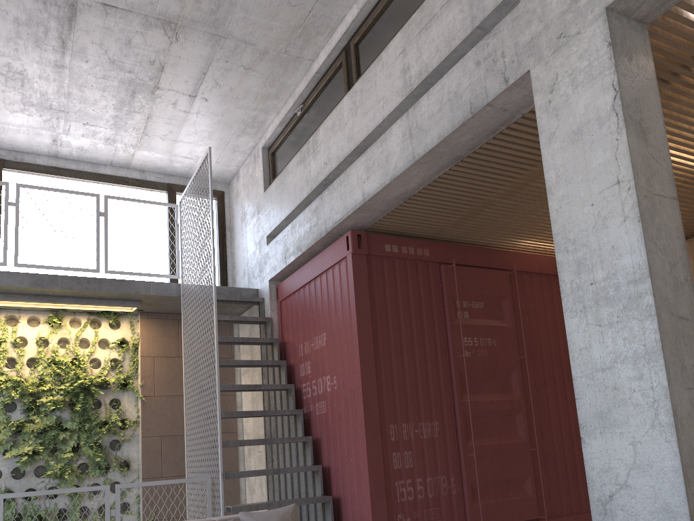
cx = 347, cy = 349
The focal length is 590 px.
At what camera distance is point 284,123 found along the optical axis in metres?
7.01

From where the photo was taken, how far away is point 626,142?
2.90m

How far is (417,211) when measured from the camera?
18.0ft

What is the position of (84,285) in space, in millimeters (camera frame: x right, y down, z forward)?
(-2890, -706, 6539)

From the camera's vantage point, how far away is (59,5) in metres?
5.16

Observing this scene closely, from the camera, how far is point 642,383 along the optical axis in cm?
280

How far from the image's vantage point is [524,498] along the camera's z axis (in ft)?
19.6

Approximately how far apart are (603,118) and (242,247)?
18.9 feet

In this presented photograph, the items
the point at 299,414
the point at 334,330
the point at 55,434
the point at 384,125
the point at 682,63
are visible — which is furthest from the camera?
the point at 55,434

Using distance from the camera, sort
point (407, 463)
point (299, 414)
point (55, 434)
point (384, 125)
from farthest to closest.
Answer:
point (55, 434) → point (299, 414) → point (407, 463) → point (384, 125)

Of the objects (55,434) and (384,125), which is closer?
(384,125)

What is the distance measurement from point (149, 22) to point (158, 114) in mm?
1506

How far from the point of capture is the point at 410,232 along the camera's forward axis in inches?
234

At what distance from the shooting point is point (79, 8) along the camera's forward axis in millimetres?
5207

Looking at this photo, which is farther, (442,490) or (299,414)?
(299,414)

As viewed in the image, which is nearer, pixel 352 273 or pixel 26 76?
pixel 352 273

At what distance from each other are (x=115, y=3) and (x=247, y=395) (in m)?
4.52

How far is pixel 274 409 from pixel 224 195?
11.6ft

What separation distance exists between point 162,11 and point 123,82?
1186 mm

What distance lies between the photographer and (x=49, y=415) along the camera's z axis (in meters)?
6.99

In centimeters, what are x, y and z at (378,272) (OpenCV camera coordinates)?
(30, -75, 571)

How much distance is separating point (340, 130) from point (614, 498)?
4.10 meters

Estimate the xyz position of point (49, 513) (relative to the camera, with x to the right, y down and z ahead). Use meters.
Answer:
(-3.41, 1.88, 6.83)
